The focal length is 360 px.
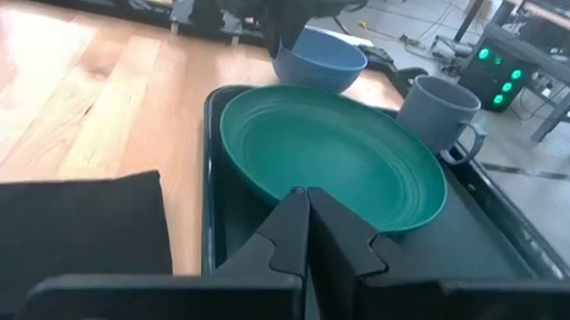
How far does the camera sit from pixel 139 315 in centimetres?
4.0

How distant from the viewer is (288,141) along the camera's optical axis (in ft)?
1.404

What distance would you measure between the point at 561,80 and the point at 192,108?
325.7 cm

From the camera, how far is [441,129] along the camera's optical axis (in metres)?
0.453

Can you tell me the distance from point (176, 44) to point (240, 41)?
0.417 feet

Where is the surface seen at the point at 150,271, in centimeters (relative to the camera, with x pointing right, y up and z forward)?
(-9.7, -8.0, 25.1)

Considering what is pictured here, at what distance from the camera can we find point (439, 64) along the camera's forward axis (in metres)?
3.524

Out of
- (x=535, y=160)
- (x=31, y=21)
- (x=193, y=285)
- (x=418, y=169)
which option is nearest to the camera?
(x=193, y=285)

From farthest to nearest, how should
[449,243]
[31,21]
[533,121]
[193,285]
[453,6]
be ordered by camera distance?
[453,6]
[533,121]
[31,21]
[449,243]
[193,285]

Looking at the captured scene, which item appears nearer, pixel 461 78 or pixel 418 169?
pixel 418 169

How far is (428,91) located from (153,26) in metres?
0.472

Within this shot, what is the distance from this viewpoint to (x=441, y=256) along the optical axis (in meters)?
0.350

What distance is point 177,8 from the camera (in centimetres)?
63.5

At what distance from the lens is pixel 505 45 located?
3101 millimetres

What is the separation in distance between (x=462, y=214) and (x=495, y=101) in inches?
126.08

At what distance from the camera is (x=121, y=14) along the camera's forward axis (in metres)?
0.607

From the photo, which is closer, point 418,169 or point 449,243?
point 449,243

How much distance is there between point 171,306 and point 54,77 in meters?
0.471

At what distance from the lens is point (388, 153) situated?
1.481 feet

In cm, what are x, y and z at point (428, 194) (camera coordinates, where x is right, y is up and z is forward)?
(15.7, -3.7, 39.3)

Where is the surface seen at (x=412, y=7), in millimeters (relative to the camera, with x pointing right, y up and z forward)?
(1582, 1908, 4408)

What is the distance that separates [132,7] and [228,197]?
1.517ft

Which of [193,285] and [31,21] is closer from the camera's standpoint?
[193,285]
